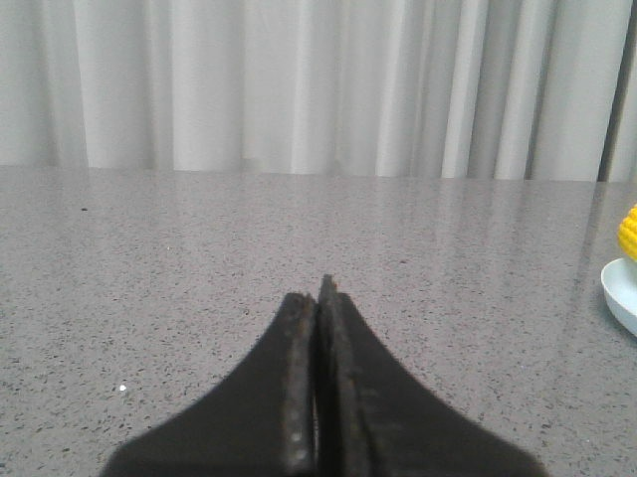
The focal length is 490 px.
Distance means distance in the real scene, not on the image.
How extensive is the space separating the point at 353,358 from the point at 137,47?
2.372ft

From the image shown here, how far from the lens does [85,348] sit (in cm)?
29.2

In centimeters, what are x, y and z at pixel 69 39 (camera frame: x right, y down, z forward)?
(-35.0, -24.9, 68.9)

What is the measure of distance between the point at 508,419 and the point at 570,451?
0.030m

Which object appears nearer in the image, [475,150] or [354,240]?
[354,240]

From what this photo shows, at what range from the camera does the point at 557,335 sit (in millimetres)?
323

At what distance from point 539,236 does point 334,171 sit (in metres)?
0.339

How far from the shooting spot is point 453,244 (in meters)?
0.476

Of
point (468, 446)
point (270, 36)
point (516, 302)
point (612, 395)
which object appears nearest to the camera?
point (468, 446)

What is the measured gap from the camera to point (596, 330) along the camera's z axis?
0.329 m

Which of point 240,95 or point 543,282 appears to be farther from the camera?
point 240,95

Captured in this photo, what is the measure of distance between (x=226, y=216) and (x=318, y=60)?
0.293 meters

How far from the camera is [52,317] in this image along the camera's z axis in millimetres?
324

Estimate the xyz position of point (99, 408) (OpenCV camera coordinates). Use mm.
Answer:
(-108, 95, 242)

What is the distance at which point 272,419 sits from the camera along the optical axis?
0.065 m

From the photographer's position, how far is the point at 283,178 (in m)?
0.721

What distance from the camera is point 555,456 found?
0.222 meters

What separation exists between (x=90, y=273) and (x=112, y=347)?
0.117 m

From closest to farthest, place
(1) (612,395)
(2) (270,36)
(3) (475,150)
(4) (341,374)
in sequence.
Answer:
(4) (341,374) → (1) (612,395) → (2) (270,36) → (3) (475,150)

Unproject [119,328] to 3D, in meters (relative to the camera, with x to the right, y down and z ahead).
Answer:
(-0.127, 0.071, 0.313)

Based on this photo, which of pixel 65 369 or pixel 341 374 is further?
pixel 65 369

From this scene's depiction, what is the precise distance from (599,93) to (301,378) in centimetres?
79.9

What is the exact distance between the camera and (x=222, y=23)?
688 millimetres
